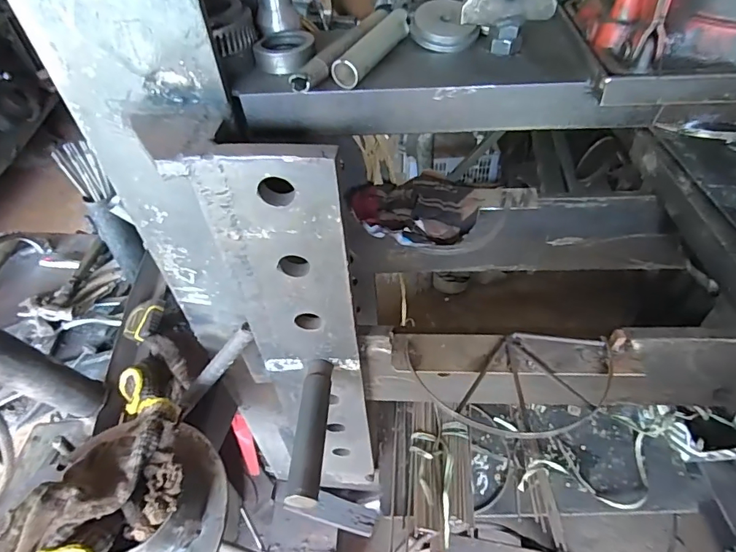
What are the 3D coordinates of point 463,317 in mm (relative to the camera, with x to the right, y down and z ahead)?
(366, 151, 1778)

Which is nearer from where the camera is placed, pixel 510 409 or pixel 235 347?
pixel 235 347

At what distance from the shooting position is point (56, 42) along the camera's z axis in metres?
0.37

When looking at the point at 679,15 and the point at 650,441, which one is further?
the point at 650,441

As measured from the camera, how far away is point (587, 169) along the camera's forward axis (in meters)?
1.66

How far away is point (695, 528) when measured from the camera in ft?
4.04

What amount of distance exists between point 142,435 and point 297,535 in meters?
0.70

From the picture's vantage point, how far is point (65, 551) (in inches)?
17.91

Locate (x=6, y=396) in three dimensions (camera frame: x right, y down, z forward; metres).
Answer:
(-0.540, 0.177, 0.716)

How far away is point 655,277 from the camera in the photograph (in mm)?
1501

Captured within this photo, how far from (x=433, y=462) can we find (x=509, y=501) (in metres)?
0.16

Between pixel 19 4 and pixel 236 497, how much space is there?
50.86 inches

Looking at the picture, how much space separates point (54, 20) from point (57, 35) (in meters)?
0.01

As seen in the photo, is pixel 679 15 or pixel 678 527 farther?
pixel 678 527

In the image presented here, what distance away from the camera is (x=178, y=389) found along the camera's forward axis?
68.6cm

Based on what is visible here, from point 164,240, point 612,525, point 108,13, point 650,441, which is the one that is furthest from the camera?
point 612,525

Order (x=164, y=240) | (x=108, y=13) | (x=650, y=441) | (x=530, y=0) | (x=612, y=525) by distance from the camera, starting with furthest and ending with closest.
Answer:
(x=612, y=525), (x=650, y=441), (x=164, y=240), (x=530, y=0), (x=108, y=13)

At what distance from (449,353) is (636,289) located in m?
1.29

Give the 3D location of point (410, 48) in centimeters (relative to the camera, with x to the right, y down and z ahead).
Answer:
(4.4, -23.4, 45.3)

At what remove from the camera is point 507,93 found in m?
0.39

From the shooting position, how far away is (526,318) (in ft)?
5.67

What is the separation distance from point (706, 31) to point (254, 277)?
45.2 cm

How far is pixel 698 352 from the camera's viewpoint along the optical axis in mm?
557
